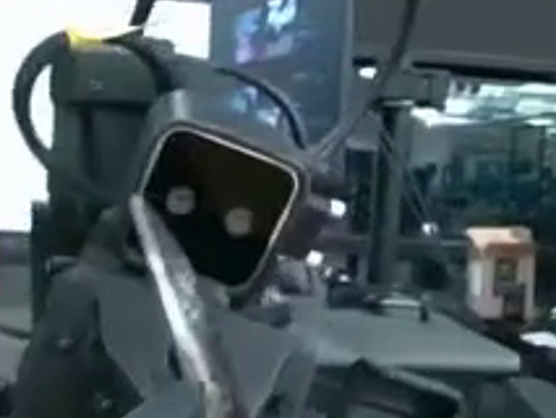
Quick one: the spot at <22, 40> nearer the lens than the spot at <184, 116>?
A. No
B. Yes
Answer: A.
Which is closest to the camera between the spot at <489, 137> and the spot at <116, 390>?
A. the spot at <489, 137>
B. the spot at <116, 390>
Answer: B.
How much extra distance from the camera does the spot at <379, 210> have compared with the spot at <63, 283>?
A. 2.50 metres
B. 1.25 metres
Answer: B.
Camera-to-spot at <1, 163> range?
A. 5.81 metres
B. 3.13 metres
Answer: B.
How far is the spot at <116, 390> from the spot at <184, 116>?
A. 0.17 metres
B. 0.02 metres
C. 0.04 metres
D. 0.08 metres
Answer: D.
